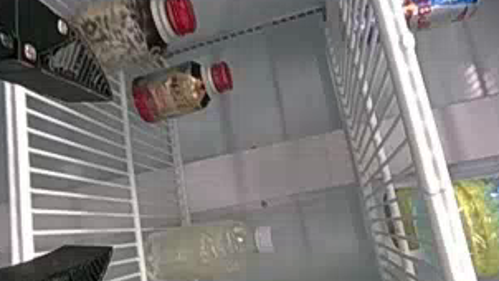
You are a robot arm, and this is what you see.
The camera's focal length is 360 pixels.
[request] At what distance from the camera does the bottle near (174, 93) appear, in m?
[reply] Looks like 0.449 m.
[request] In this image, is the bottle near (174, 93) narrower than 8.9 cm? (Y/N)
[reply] Y
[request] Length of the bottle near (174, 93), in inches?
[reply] It's 5.0 in long.
